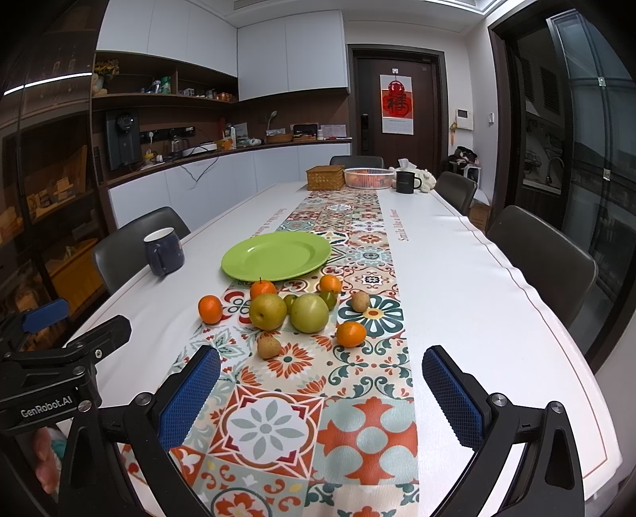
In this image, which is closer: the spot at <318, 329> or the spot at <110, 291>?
The spot at <318, 329>.
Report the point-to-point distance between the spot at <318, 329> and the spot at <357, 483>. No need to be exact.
Around 192 mm.
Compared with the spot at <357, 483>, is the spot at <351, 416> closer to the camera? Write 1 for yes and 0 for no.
0
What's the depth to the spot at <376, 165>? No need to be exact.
Around 1478 mm.
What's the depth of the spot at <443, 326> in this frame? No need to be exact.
Around 309 mm.
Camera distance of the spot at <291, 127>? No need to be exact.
Around 2159 mm.
